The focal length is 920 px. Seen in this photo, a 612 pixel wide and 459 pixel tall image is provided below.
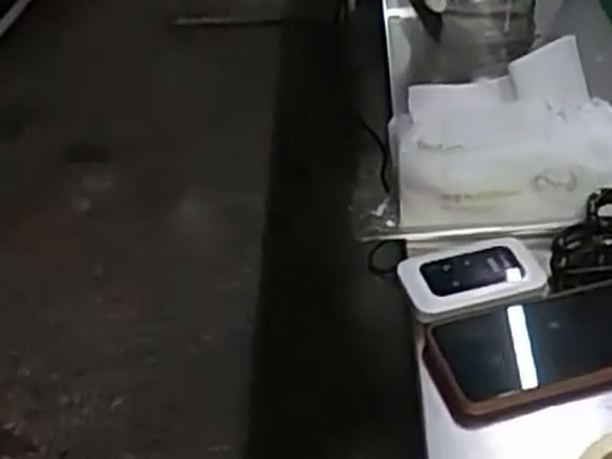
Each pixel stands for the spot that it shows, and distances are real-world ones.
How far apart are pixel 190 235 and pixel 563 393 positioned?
1.361 m

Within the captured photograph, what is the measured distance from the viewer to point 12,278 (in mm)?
1827

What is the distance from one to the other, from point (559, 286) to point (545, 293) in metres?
0.014

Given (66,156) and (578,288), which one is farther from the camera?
(66,156)

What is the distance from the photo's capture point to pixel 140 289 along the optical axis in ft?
5.880

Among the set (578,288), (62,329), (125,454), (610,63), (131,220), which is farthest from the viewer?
(131,220)

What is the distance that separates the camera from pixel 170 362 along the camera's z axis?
1597 millimetres

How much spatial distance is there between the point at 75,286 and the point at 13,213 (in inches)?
11.50

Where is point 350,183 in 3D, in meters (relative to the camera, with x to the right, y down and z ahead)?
(0.091, -0.094, 1.887)

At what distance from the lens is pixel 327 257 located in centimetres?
184.8

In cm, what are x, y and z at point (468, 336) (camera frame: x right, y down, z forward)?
(11.1, 7.3, 62.3)

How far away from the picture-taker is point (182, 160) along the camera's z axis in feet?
6.793

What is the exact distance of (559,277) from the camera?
0.655 m

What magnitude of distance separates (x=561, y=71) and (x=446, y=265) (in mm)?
171

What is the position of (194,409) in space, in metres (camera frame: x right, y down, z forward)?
(-0.181, 0.293, 1.494)

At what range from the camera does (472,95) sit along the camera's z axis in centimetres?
70.8

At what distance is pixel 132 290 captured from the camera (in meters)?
1.785

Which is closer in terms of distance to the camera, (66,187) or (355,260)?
(355,260)

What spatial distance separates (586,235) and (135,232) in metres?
1.361

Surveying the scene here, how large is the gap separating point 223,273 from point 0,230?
54.6cm

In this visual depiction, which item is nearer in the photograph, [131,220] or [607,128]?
[607,128]

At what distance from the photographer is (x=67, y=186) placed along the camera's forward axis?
2.047 meters

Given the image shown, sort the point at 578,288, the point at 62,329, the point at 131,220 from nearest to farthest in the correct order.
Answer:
the point at 578,288, the point at 62,329, the point at 131,220
